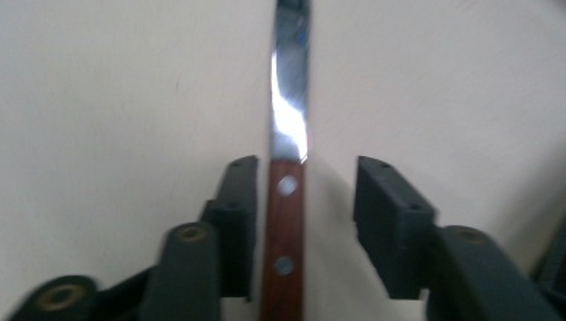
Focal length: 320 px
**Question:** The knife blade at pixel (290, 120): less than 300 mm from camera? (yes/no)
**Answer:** Yes.

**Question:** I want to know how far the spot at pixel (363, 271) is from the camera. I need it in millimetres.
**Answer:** 116

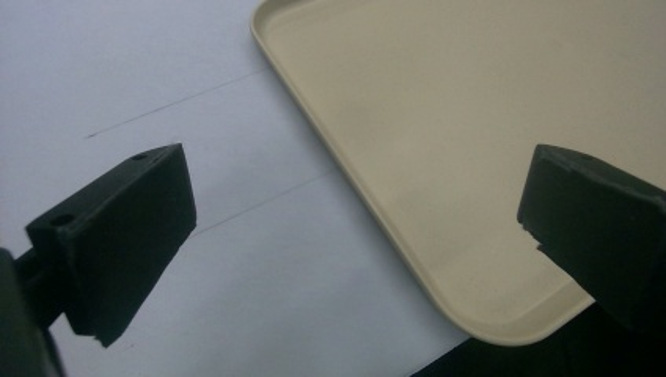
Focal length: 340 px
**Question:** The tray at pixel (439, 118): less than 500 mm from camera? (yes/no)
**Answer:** Yes.

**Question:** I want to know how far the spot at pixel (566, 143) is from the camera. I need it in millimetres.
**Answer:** 200

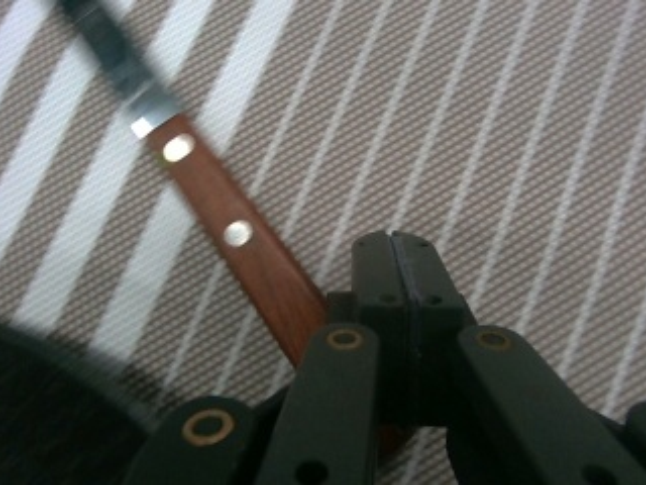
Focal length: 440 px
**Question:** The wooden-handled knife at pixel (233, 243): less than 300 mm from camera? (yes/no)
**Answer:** Yes.

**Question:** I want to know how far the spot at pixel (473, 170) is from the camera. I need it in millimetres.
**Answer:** 116

